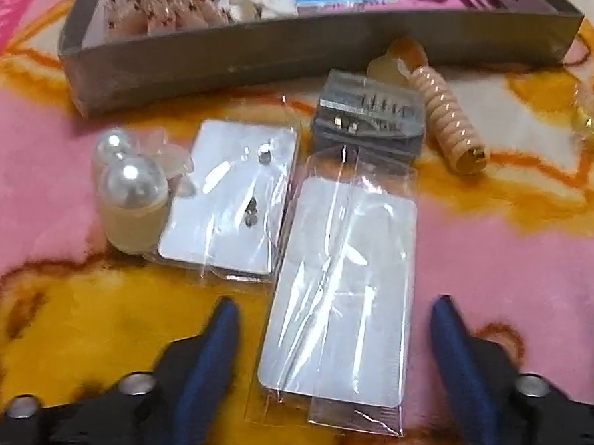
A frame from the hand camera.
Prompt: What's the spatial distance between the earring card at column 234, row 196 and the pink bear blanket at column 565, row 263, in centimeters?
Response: It comes to 12.9 centimeters.

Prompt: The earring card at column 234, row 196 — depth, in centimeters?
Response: About 14.2 centimeters from the camera.

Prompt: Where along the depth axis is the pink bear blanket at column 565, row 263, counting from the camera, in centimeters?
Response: 14.2 centimeters or so.

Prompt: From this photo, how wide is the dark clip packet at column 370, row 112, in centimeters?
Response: Maybe 4.2 centimeters.

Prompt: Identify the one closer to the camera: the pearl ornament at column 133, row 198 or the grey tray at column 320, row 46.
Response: The closer one is the pearl ornament.

